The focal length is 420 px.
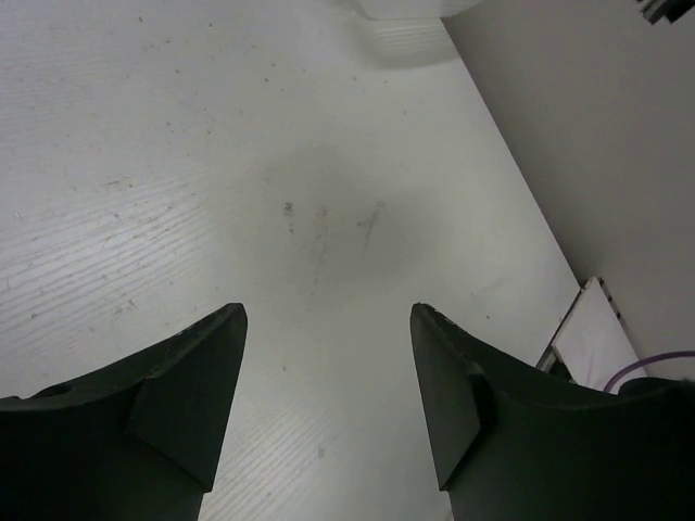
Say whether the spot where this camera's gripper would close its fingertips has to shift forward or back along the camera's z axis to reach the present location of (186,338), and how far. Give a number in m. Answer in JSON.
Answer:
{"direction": "back", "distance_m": 0.041}

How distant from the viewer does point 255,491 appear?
24.7 centimetres

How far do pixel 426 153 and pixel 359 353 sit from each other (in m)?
0.235

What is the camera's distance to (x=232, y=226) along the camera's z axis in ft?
0.930

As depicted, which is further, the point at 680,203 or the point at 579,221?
the point at 579,221

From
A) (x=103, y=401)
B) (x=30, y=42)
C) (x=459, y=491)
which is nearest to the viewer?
(x=103, y=401)

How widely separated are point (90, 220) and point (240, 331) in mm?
141

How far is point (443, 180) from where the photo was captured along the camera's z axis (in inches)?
17.85

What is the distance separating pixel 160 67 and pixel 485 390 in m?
0.297

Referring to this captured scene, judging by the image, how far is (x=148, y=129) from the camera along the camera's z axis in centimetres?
26.5

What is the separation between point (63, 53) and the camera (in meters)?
0.245

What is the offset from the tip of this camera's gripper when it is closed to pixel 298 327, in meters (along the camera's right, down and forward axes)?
(-0.024, 0.026, 0.145)

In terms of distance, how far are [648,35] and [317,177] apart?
0.430 m

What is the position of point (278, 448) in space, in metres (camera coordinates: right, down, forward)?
(-0.038, 0.114, 0.263)

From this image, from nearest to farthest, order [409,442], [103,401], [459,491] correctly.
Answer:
1. [103,401]
2. [459,491]
3. [409,442]

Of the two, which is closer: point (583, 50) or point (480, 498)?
point (480, 498)

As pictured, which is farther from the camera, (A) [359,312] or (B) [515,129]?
(B) [515,129]

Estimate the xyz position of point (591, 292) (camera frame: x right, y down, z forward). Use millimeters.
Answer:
(356, 37, 594)

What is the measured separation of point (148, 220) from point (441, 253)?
0.272m

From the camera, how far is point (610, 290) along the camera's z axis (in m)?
0.615

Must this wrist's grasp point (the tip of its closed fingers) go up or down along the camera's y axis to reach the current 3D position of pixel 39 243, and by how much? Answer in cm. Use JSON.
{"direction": "up", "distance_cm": 2.8}

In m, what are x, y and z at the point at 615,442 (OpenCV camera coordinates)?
(0.029, 0.018, 0.044)

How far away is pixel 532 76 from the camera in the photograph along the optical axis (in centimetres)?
56.0

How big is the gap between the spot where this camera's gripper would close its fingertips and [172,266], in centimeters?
14.1

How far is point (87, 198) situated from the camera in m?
0.233

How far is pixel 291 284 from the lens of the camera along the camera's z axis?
0.300 meters

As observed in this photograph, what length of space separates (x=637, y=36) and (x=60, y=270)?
60.9cm
